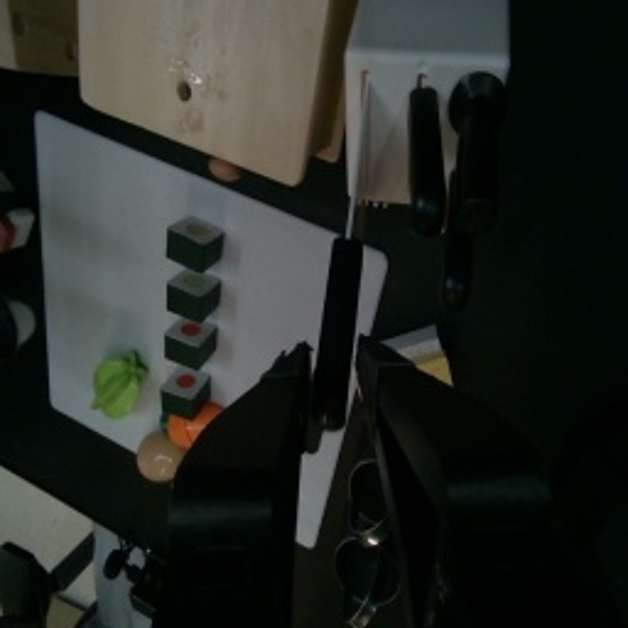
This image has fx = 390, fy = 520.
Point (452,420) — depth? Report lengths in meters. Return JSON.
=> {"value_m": 0.083}
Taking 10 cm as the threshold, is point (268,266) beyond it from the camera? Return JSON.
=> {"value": true}
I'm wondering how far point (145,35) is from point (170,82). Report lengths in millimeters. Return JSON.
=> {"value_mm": 22}
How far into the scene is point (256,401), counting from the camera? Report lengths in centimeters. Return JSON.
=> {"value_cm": 10.0}
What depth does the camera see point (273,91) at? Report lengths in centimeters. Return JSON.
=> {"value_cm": 20.4}
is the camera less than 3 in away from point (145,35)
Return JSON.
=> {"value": false}
